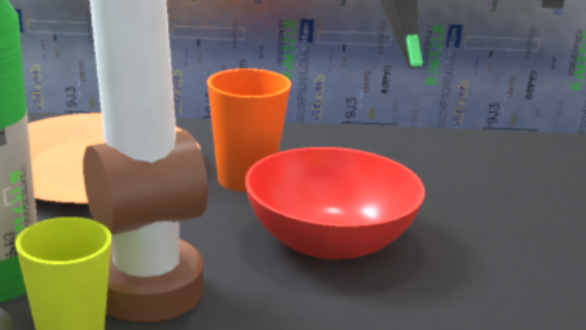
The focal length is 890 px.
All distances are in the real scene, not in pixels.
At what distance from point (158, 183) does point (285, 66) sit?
0.704 m

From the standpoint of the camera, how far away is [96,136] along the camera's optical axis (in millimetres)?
1055

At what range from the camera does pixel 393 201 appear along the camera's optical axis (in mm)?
887

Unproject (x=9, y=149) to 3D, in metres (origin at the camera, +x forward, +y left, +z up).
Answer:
(0.696, 0.224, 0.013)

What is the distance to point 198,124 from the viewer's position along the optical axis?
111.8 centimetres

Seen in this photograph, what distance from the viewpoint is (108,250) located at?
0.651 metres

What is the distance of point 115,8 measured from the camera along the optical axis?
0.654 metres

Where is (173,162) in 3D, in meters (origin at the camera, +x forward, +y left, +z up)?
(0.696, 0.093, 0.002)

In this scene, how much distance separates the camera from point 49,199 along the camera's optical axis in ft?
2.878

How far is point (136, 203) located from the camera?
681 millimetres

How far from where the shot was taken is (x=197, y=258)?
2.481ft

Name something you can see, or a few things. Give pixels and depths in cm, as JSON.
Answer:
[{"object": "bowl", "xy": [334, 199], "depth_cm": 91.6}]
